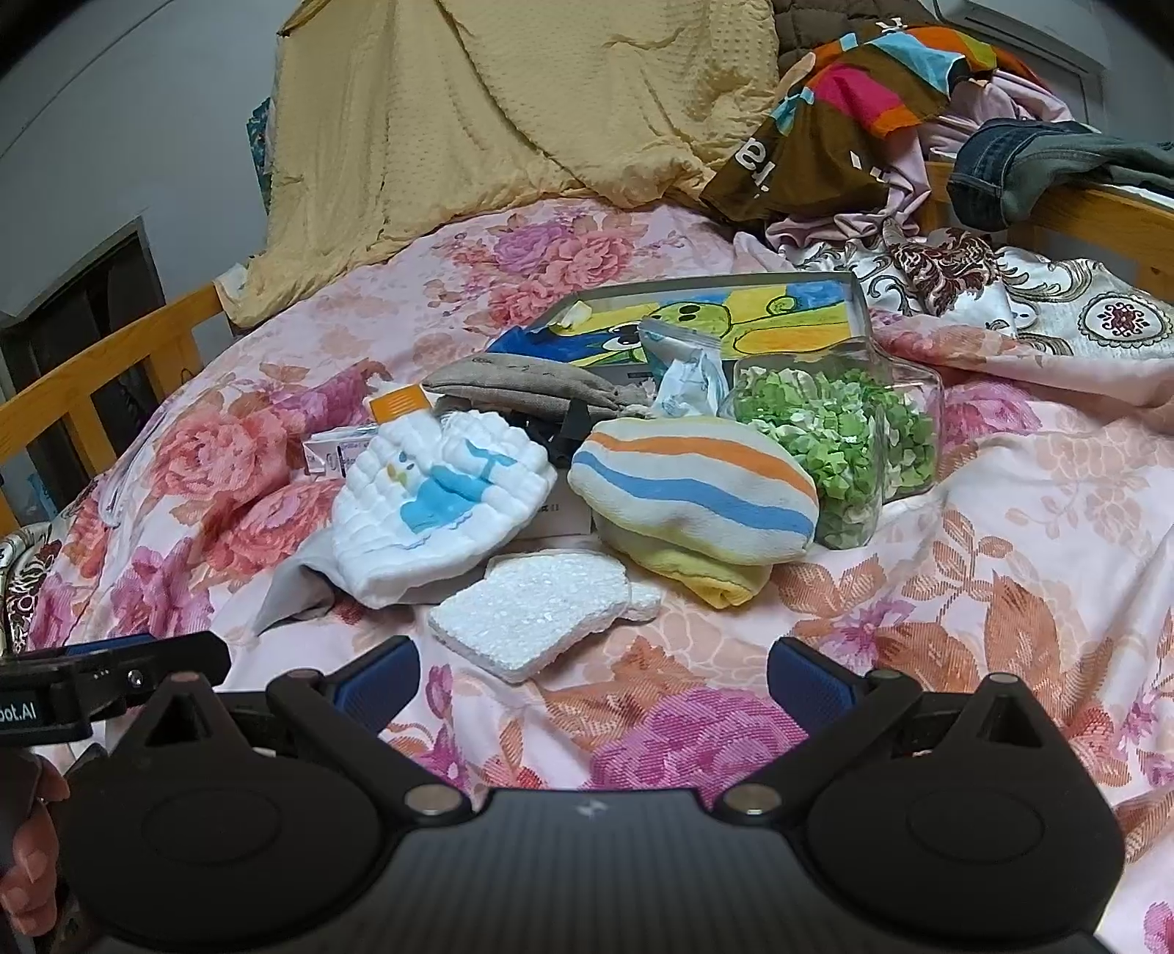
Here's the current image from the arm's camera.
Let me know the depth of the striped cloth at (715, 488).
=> 24.0 cm
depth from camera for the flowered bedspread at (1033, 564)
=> 19.5 cm
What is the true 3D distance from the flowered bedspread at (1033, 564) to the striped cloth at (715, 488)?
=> 16.4 cm
